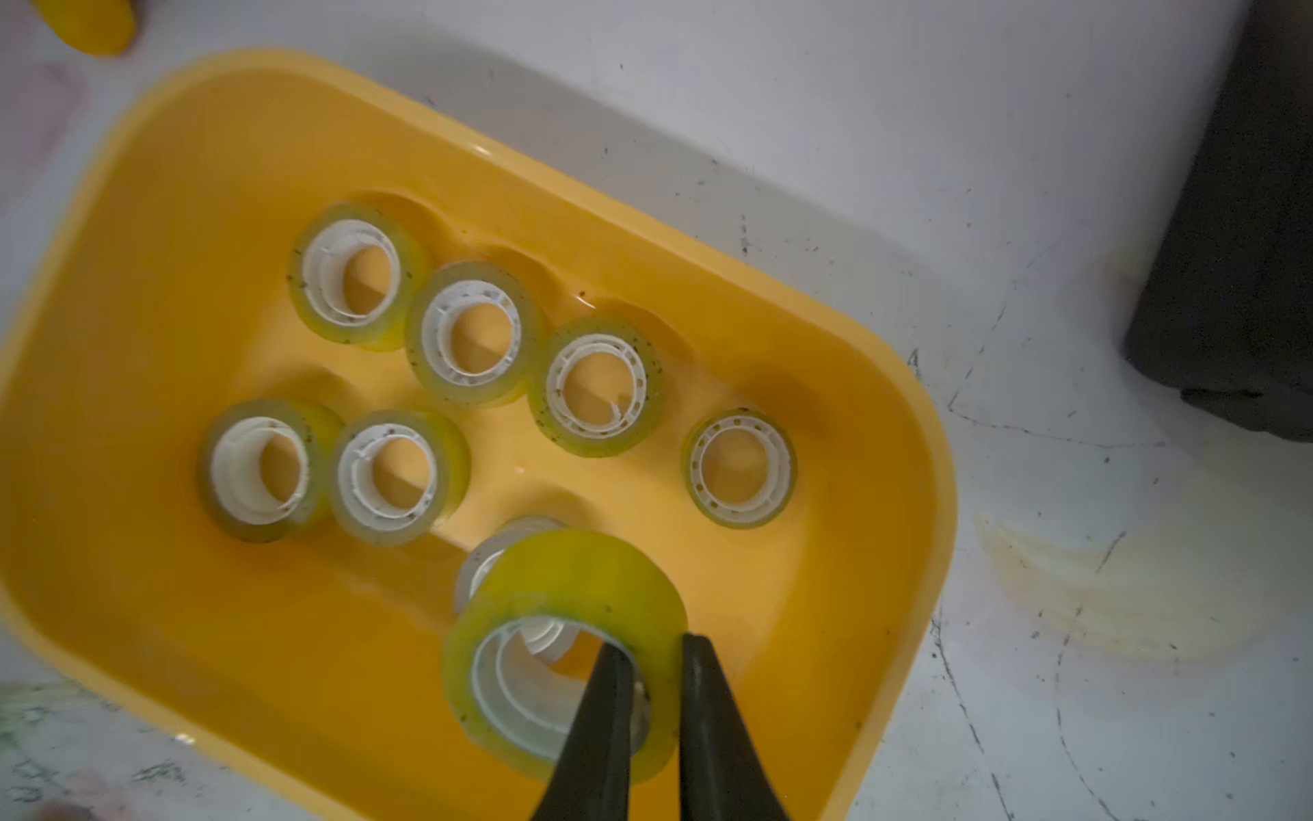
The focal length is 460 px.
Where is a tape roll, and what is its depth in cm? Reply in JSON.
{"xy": [257, 517], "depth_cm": 16.9}
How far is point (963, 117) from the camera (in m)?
0.19
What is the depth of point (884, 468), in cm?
13.7
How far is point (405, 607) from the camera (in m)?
0.18
